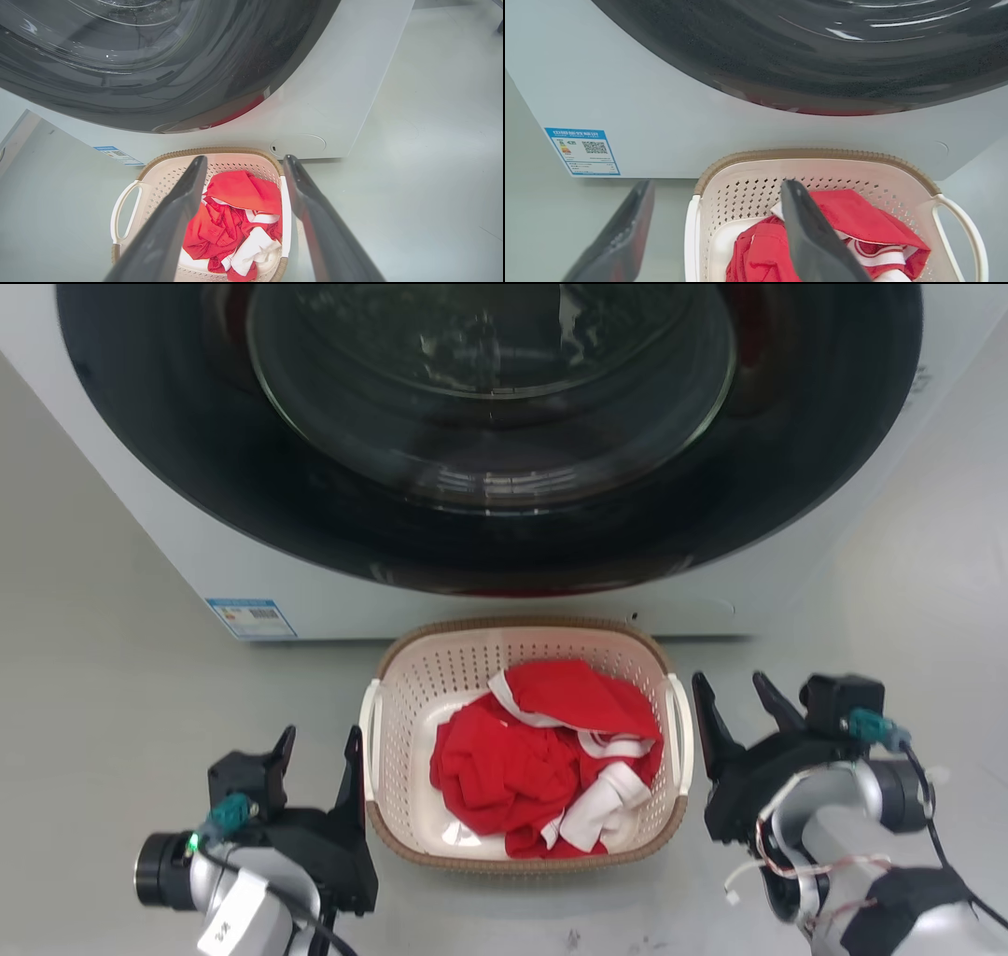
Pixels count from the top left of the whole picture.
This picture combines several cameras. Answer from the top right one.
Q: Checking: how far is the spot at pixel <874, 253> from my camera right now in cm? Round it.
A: around 39cm
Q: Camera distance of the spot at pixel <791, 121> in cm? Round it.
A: around 38cm
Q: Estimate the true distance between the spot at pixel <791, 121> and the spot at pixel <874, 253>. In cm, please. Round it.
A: around 19cm
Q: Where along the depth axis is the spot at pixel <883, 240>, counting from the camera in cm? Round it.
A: around 36cm
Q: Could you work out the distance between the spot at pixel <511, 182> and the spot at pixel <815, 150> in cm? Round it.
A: around 43cm
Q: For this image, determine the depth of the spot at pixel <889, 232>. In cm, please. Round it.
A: around 37cm
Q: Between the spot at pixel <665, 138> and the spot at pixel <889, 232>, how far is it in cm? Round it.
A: around 28cm
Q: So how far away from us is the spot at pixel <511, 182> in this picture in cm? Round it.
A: around 43cm
